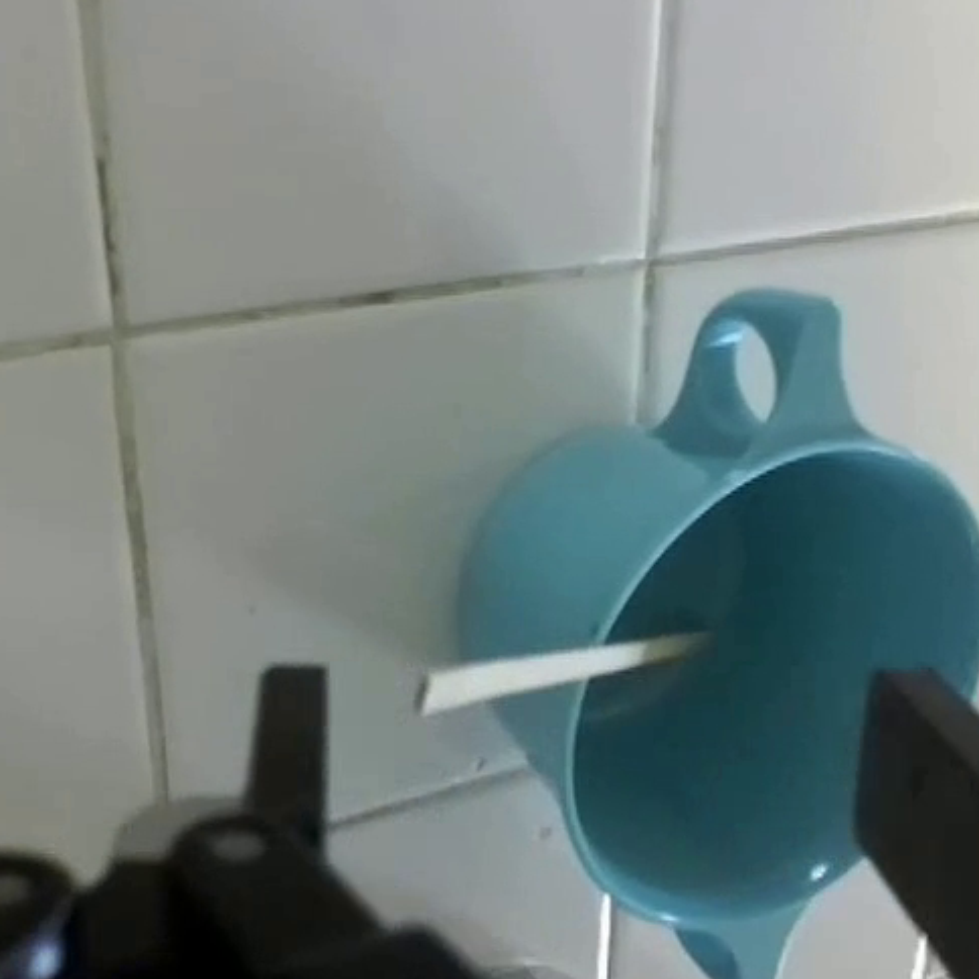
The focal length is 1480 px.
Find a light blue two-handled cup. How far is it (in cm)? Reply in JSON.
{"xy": [765, 532], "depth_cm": 30.3}
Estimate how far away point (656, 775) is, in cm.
31.4
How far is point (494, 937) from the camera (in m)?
0.348
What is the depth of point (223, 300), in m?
0.262
